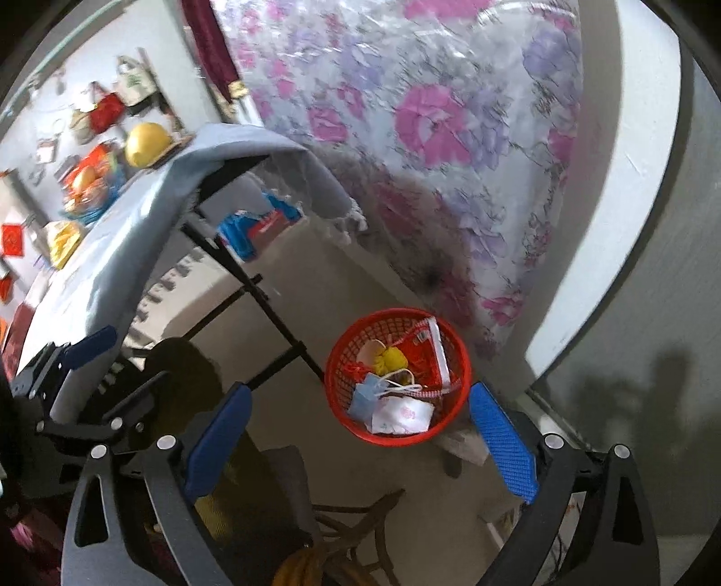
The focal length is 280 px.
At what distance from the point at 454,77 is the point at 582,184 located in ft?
0.530

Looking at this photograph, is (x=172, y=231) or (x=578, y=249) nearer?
(x=172, y=231)

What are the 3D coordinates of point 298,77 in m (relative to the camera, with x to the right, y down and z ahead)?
(-0.120, -0.416, 0.368)

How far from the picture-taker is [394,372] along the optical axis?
36.6 centimetres

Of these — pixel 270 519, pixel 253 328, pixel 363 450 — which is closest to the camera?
pixel 270 519

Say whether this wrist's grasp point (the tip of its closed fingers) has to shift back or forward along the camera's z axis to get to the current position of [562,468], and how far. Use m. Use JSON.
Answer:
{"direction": "back", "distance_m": 0.077}

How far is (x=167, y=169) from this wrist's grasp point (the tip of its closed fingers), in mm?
207

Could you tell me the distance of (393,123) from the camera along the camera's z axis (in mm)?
284

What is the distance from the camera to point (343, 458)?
27.62 inches

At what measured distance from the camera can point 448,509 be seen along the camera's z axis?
21.80 inches

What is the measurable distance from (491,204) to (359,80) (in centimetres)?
23.3

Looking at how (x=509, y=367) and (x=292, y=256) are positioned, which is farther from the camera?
(x=292, y=256)

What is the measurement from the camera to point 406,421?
347 mm

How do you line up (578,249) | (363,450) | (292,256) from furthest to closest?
(292,256) > (363,450) > (578,249)

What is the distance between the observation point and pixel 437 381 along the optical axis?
0.345 meters

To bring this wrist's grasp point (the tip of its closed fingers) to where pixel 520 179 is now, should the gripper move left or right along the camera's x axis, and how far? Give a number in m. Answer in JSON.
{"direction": "right", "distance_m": 0.128}

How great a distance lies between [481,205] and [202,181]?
0.266 m

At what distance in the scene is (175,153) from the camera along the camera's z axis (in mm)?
381

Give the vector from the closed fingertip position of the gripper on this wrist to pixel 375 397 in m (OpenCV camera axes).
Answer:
(0.013, 0.085, 0.224)

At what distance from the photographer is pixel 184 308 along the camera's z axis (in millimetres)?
1246

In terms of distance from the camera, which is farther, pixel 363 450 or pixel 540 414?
pixel 363 450

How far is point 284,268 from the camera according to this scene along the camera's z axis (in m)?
1.214

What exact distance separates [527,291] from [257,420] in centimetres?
86.4

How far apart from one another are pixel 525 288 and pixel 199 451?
1.109 ft

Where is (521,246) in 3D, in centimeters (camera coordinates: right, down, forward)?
(15.5, -5.8, 23.8)

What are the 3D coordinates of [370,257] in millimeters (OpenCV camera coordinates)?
(22, -167, 938)

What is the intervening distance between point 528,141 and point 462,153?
0.300ft
